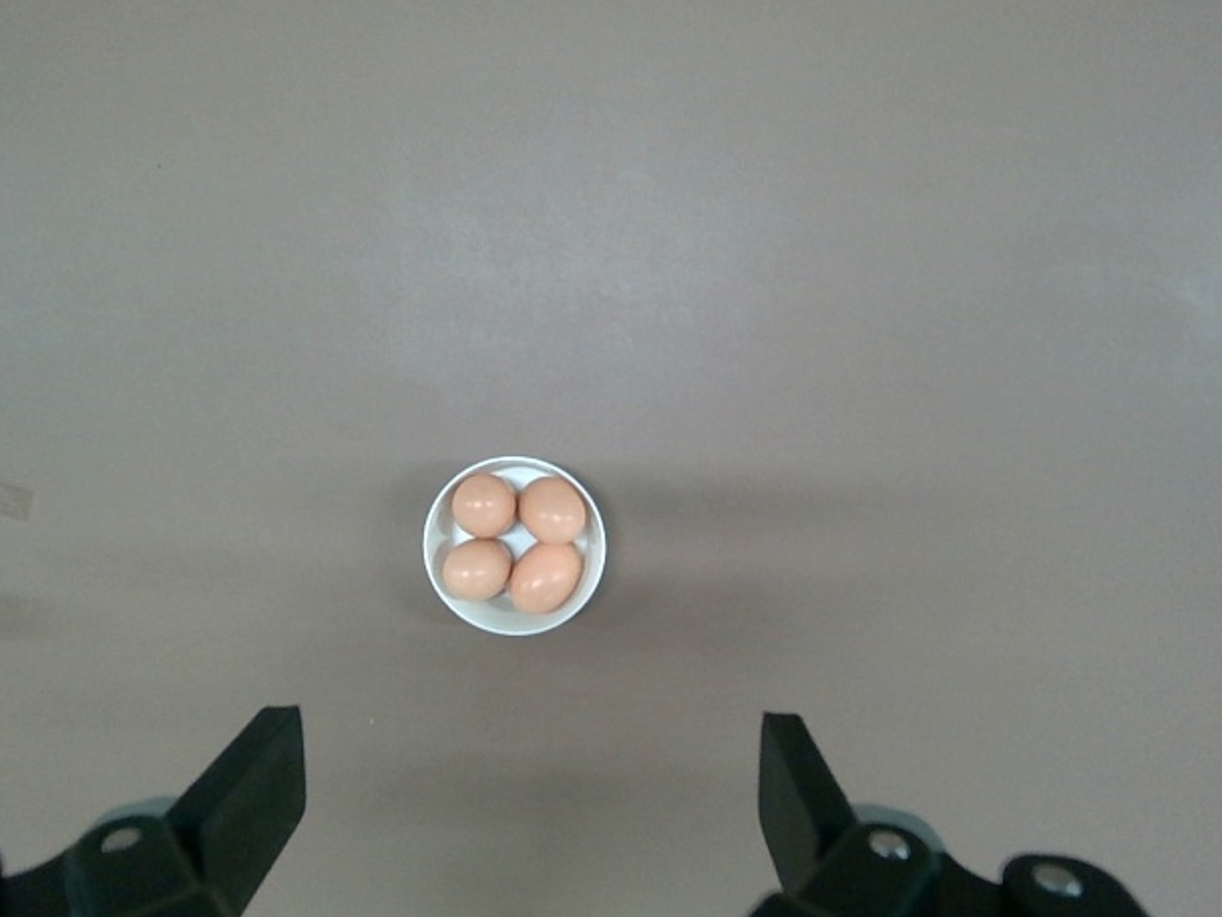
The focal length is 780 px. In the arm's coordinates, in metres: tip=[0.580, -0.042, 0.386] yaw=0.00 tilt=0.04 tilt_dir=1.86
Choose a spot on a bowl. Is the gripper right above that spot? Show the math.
Bowl: at (511, 545)
Where the gripper would land: (574, 496)
Error right in the picture ≈ -0.044 m
Error up in the picture ≈ -0.037 m
Picture right, in the arm's axes = (cos(yaw), sin(yaw)) = (cos(0.00), sin(0.00)) = (1.000, 0.000)
Picture up, in the arm's axes = (-sin(yaw), cos(yaw)) = (0.000, 1.000)
Move = error right × picture right + error up × picture up = -0.044 × (1.000, 0.000) + (-0.037) × (0.000, 1.000) = (-0.044, -0.037) m
New position = tip + move = (0.580, -0.042) + (-0.044, -0.037) = (0.536, -0.079) m
Distance to move = √((-0.044)² + (-0.037)²) = 0.057 m
Lined up (within 0.02 m)? 0.057 ≥ 0.02, so no
